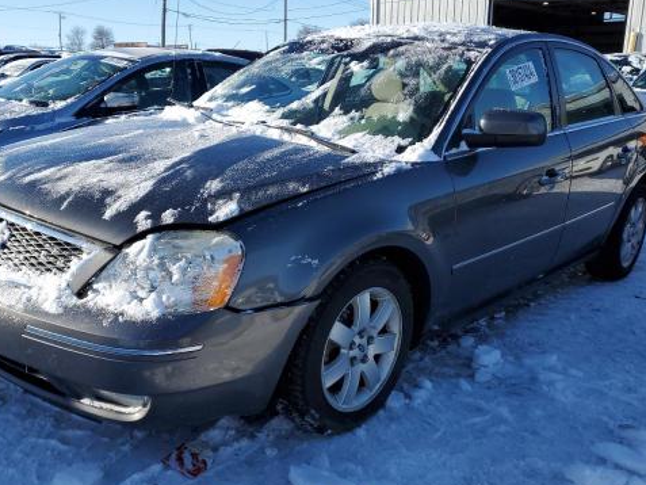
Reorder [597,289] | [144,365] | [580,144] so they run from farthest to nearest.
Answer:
1. [597,289]
2. [580,144]
3. [144,365]

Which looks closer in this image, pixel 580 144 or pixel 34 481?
pixel 34 481

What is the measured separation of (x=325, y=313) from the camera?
2305 mm

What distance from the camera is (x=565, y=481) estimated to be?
7.81ft

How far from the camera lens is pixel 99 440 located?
245 cm

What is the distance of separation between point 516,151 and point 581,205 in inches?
31.8

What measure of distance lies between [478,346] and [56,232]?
7.14 feet

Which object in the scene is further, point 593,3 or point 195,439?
point 593,3

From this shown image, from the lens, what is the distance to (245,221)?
2.14 metres

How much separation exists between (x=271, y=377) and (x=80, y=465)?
29.9 inches

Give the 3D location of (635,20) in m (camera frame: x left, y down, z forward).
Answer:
(-9.33, -6.61, 19.83)

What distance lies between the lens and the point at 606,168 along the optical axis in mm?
3944

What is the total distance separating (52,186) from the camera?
7.83ft

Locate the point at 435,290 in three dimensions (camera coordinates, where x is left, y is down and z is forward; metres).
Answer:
(-0.48, 0.20, 2.80)

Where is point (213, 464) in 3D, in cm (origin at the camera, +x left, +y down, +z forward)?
(40, 80, 237)

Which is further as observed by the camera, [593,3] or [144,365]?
[593,3]

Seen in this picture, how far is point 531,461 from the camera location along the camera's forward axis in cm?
248

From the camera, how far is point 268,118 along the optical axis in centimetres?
326

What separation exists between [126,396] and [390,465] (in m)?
0.98

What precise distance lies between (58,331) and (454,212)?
162 centimetres

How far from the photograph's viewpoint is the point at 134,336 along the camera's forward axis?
198 cm

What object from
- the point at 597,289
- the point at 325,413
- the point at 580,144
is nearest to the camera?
the point at 325,413

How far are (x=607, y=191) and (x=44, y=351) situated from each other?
3321mm
